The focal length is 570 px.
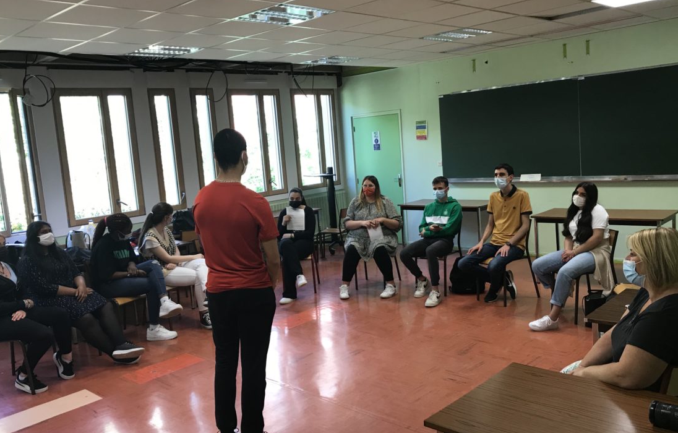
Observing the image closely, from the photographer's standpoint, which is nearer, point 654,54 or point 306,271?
point 654,54

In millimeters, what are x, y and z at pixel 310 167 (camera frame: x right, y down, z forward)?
(-460, -804, 9265)

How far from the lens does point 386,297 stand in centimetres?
585

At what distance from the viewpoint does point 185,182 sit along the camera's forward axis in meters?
7.63

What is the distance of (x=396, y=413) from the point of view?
10.9 feet

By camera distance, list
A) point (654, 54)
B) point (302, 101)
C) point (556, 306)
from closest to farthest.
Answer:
point (556, 306), point (654, 54), point (302, 101)

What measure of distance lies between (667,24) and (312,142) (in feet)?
17.0

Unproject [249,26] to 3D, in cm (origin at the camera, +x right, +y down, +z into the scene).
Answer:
(-77, -163, 487)

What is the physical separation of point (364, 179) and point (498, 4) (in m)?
2.19

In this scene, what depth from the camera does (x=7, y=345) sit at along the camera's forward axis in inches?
211

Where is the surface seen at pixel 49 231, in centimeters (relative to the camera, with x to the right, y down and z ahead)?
(-228, 12, 446)

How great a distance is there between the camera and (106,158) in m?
6.96

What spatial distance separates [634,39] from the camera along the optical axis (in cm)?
622

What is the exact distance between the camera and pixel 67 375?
4.31 metres

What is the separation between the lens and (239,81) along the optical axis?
8228 millimetres

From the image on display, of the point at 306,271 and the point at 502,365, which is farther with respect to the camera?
the point at 306,271

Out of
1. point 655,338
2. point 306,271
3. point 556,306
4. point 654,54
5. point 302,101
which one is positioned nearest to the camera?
point 655,338

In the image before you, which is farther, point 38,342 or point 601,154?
point 601,154

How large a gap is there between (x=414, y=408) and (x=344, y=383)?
0.62m

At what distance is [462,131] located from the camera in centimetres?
785

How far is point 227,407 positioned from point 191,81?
576 centimetres

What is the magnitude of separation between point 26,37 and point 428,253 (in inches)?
160

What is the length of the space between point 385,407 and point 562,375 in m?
1.59
